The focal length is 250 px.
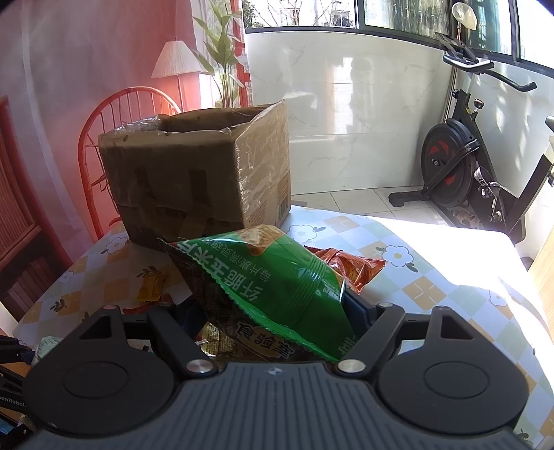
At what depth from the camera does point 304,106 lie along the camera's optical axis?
4.231 ft

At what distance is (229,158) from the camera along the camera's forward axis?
0.944 feet

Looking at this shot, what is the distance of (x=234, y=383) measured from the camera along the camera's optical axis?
0.051 meters

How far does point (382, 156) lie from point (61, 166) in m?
1.612

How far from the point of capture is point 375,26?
3.593 feet

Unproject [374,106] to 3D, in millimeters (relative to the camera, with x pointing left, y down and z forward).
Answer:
(-585, -709, 1306)

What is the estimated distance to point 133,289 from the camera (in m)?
0.382

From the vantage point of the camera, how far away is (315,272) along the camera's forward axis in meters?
0.114

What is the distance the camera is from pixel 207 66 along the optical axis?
79.3 cm

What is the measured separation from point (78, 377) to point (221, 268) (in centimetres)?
7.0

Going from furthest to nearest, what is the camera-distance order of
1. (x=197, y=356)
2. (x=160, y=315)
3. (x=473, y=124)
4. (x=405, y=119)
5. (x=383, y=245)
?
1. (x=405, y=119)
2. (x=473, y=124)
3. (x=383, y=245)
4. (x=160, y=315)
5. (x=197, y=356)

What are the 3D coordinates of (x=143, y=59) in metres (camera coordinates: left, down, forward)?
(0.361, -0.468, 0.534)

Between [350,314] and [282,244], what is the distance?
0.046 m

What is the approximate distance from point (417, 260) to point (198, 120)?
49.2 cm

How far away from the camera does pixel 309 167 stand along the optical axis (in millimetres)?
1502

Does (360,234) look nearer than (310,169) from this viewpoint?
Yes

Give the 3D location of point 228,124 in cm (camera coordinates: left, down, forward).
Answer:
(8.7, -19.7, 46.0)

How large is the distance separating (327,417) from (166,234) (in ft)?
1.386

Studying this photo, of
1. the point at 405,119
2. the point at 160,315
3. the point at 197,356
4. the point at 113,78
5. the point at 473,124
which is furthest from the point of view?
the point at 405,119

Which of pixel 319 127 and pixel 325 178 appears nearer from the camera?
pixel 319 127

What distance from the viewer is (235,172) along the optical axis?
0.299 meters

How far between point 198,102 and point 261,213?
0.649m

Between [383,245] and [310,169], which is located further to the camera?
[310,169]
